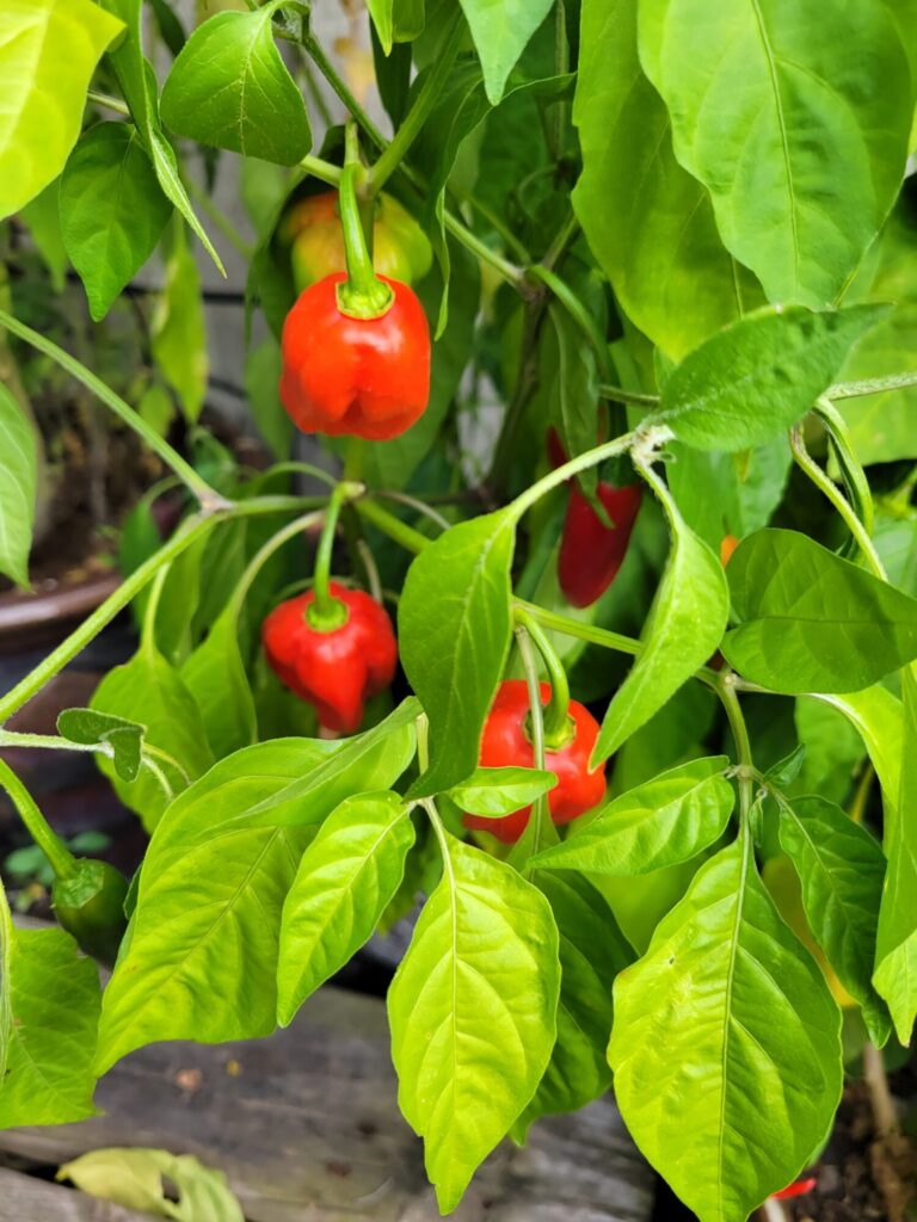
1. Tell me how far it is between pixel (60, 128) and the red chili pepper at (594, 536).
approx 199 millimeters
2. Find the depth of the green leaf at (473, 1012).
The depth is 314 millimeters.
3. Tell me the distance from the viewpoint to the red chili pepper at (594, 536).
It's 424 millimeters away.
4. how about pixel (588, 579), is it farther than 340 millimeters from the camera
yes
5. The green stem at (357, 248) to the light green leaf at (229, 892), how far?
Roughly 144 millimeters in a straight line.
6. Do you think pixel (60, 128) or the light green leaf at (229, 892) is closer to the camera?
I'd say pixel (60, 128).
